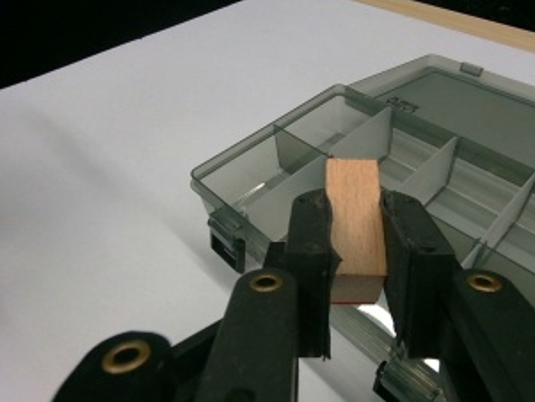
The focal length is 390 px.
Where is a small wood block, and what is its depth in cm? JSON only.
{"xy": [351, 184], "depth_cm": 9.1}
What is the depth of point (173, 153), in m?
0.298
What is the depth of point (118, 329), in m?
0.199
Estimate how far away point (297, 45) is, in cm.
41.7
